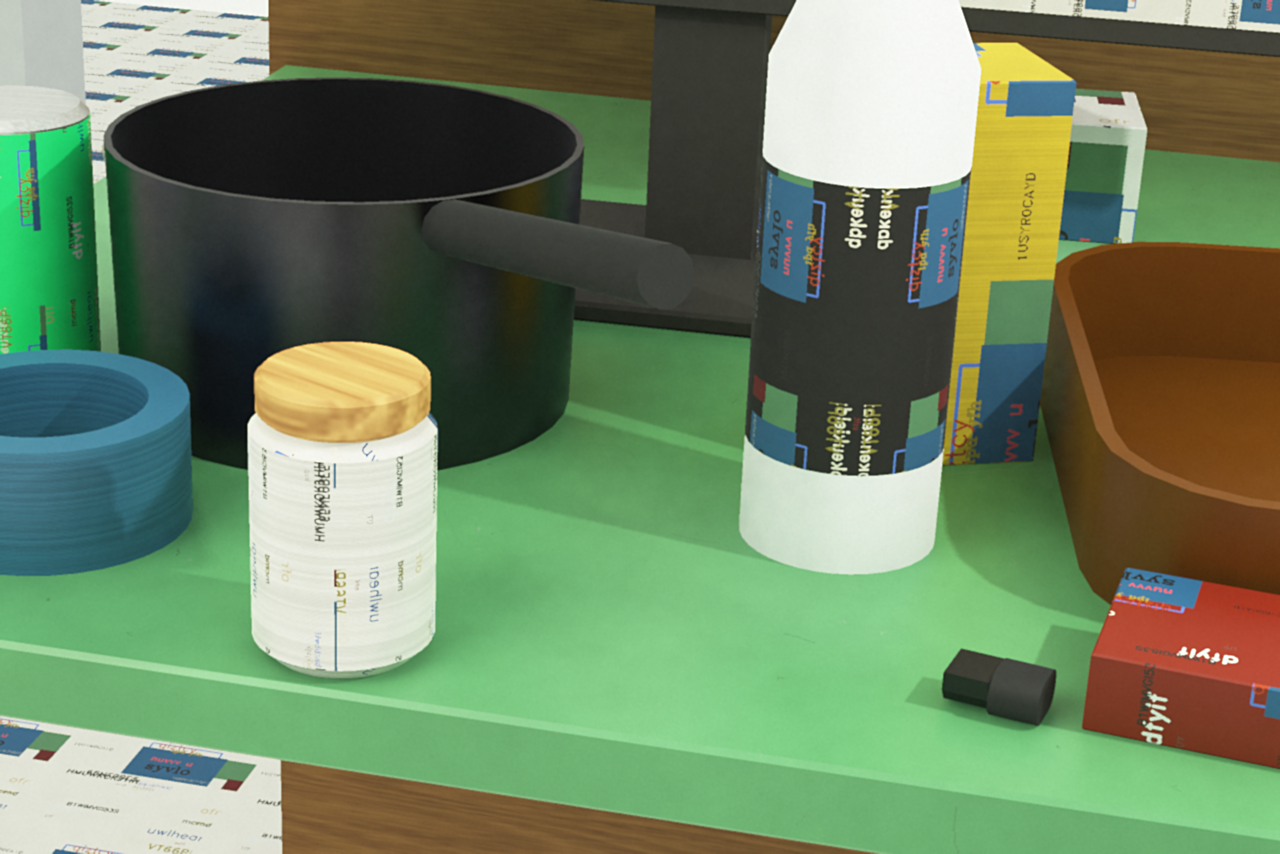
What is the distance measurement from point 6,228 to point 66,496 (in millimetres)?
181

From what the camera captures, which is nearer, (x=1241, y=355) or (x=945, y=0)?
(x=945, y=0)

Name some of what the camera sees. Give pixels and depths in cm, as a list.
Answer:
- jar (342, 508): 76.5 cm
- pot (364, 260): 91.4 cm

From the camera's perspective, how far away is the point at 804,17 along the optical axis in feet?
2.733

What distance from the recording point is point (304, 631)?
783 millimetres

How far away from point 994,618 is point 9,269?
434mm

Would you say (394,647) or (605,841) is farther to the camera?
(605,841)

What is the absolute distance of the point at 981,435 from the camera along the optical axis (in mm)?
986

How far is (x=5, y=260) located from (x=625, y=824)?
2.859 ft

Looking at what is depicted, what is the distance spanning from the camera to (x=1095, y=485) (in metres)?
0.880

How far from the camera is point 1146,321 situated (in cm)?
110.9

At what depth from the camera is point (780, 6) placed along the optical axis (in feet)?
3.749

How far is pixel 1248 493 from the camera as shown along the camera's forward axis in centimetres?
96.7

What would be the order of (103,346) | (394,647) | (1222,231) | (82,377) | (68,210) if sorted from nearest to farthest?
(394,647), (82,377), (68,210), (103,346), (1222,231)

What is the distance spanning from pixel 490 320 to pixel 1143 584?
0.284 metres

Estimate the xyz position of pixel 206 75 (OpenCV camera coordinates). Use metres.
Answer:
(-0.962, -0.780, 5.260)

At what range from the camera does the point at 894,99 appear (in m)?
0.819

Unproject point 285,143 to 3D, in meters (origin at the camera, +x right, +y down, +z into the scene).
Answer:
(-0.163, -0.130, 1.088)
